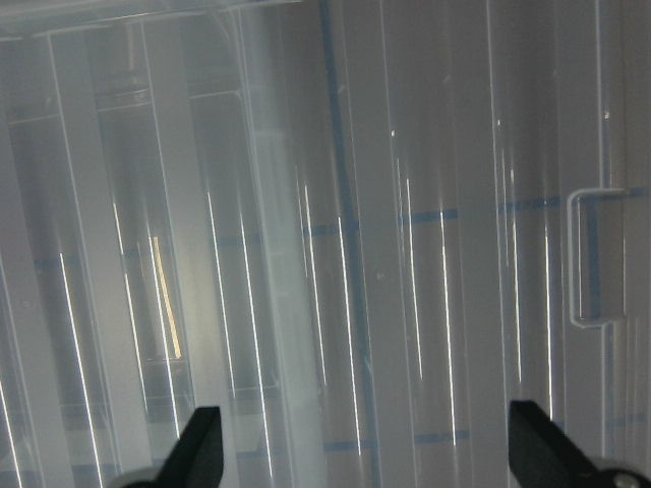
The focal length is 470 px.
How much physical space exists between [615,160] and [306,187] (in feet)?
1.000

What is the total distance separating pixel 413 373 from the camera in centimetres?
49.8

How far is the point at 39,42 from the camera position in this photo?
46.0 cm

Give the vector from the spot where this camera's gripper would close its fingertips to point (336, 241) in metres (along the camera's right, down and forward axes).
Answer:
(-0.006, -0.059, 0.322)

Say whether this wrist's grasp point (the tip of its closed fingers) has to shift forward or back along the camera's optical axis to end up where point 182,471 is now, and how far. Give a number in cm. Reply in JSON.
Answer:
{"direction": "back", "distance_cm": 5.0}

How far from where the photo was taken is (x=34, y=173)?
18.83 inches

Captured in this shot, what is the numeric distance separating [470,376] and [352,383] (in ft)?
0.410

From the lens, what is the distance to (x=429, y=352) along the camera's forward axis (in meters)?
0.494

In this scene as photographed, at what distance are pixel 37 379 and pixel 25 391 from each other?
2.0 cm

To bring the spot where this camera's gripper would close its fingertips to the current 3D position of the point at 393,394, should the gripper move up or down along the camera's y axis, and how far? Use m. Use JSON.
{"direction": "down", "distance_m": 0.105}

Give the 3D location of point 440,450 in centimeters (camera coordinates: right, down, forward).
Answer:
(11.8, 22.8, 50.9)

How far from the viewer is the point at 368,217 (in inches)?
18.76

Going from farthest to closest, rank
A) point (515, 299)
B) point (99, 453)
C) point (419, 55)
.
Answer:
1. point (99, 453)
2. point (515, 299)
3. point (419, 55)

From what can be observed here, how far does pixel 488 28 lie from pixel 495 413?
39.1cm

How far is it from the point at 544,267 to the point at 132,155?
43.2cm

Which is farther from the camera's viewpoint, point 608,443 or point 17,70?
point 608,443

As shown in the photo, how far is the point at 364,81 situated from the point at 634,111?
262 mm

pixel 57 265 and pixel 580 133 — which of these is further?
pixel 57 265

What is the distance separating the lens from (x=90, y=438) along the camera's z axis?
1.699 ft

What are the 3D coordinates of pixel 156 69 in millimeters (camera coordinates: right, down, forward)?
(-172, -168, 460)

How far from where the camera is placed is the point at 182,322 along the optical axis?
1.630 feet

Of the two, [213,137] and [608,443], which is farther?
[608,443]

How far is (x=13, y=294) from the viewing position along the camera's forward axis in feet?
1.630

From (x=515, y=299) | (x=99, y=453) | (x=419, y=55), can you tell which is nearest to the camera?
(x=419, y=55)

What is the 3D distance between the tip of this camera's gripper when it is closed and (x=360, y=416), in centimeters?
37.1

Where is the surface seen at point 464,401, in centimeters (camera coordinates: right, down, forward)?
(14.1, 17.1, 50.0)

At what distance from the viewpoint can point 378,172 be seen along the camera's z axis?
18.50 inches
